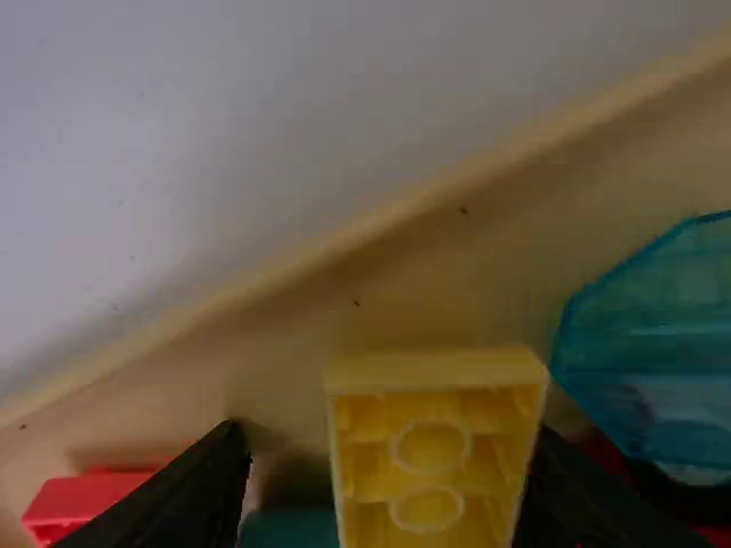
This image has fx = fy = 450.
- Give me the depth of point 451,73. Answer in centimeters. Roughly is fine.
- About 7 centimetres.
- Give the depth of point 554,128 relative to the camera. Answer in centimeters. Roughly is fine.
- About 7 centimetres.
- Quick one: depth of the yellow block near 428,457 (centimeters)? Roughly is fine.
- About 7 centimetres.
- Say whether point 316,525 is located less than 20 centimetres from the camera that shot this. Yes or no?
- Yes.
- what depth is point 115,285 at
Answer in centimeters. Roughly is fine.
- About 8 centimetres.
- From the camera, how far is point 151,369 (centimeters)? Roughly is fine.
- About 9 centimetres.
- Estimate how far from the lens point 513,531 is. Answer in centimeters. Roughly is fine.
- About 8 centimetres.
